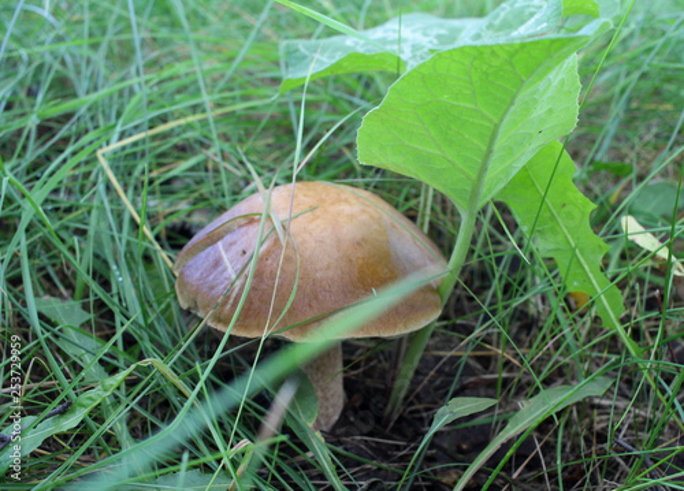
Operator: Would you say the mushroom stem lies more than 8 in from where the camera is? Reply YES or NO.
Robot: YES
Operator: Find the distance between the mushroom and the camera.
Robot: 8.8 in
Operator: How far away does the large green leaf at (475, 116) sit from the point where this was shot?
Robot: 7.9 in
